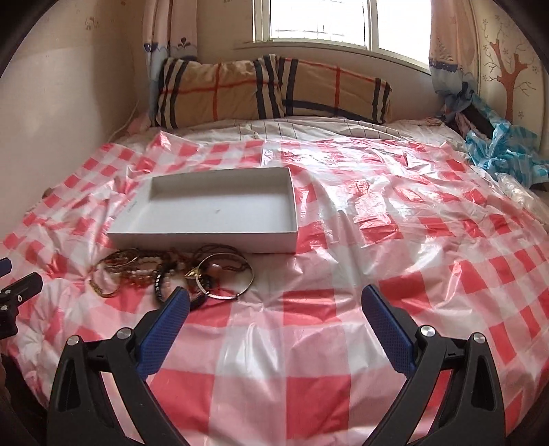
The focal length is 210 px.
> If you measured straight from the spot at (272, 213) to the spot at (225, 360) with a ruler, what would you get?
232 millimetres.
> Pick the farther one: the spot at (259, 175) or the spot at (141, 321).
The spot at (259, 175).
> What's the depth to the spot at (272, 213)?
334 millimetres.
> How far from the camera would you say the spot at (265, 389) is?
125 millimetres.
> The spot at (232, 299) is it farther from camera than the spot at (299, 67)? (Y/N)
N.
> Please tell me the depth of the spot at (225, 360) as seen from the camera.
149 millimetres.
